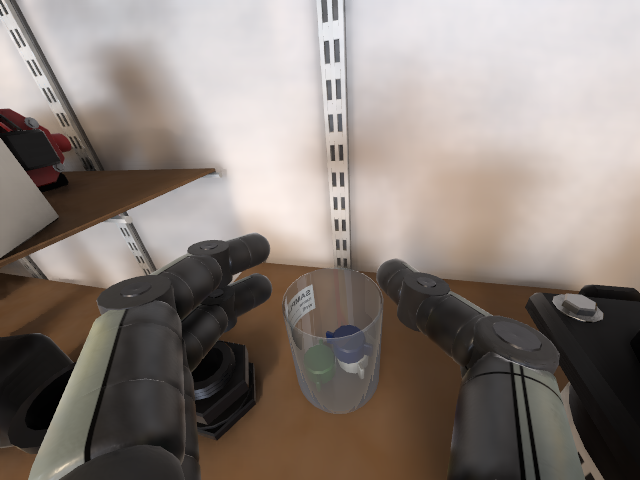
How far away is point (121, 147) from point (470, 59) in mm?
476

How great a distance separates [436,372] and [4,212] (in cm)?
35.3

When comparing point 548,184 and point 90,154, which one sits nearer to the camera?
point 548,184

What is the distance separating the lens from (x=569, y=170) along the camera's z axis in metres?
0.251

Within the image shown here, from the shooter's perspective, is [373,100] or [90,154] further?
[90,154]

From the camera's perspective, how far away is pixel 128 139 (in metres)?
0.371

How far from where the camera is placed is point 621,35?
19.8 centimetres

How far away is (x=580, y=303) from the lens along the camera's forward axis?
108mm

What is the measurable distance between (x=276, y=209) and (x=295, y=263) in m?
0.099

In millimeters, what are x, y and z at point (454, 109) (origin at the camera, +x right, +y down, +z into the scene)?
(138, -134, 250)

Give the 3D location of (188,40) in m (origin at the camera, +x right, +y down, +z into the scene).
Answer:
(-0.151, -0.229, 0.281)

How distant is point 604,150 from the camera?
0.776 feet

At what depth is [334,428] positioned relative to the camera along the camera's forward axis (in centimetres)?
19.3

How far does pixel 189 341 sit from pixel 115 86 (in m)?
0.418

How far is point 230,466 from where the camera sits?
178mm

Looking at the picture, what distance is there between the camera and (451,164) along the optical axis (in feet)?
0.907

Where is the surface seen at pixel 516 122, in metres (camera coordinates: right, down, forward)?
(0.195, -0.117, 0.243)

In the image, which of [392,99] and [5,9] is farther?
[5,9]

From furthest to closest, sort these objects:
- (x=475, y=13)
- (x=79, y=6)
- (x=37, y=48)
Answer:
(x=37, y=48) → (x=79, y=6) → (x=475, y=13)

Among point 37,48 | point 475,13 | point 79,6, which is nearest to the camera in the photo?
point 475,13

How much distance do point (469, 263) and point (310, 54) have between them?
0.320 metres

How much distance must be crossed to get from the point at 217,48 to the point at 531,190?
0.385 meters

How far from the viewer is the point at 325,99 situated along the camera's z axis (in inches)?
10.36
